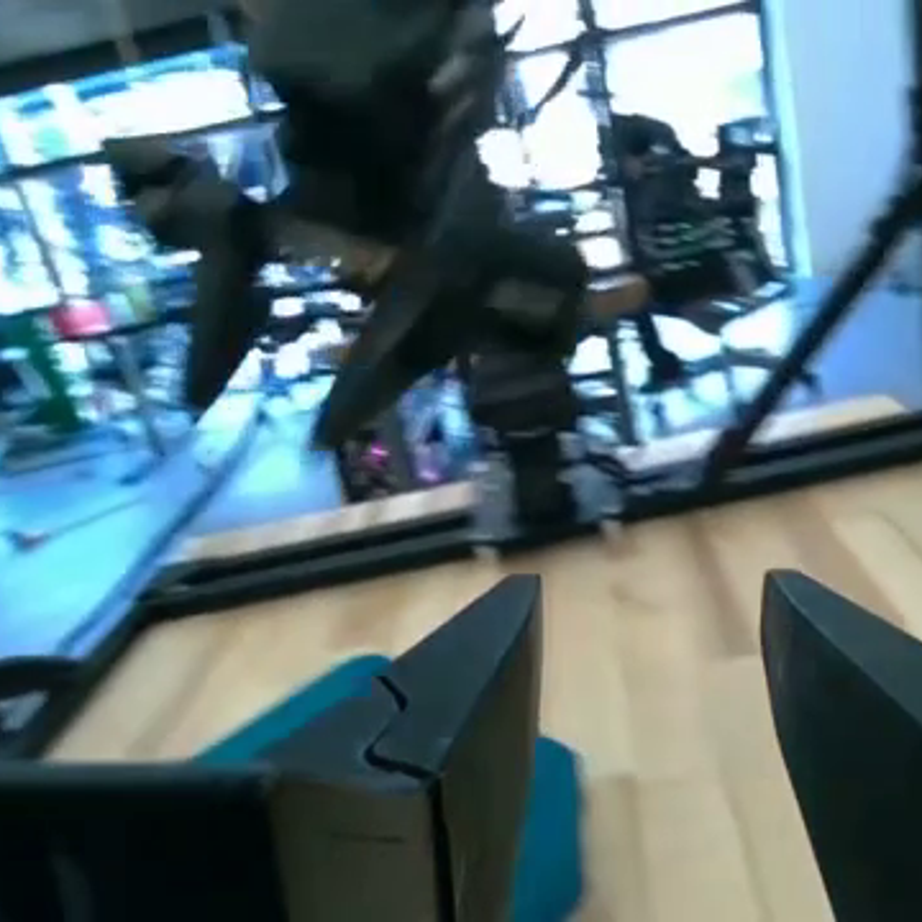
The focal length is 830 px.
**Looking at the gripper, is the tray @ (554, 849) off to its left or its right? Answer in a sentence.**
With respect to the fingers, the tray @ (554, 849) is located on the left.

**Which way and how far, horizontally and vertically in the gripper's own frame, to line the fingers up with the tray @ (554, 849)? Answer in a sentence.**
The in-plane displacement from the gripper axis to the tray @ (554, 849) amounts to 22 mm to the left and 205 mm down.

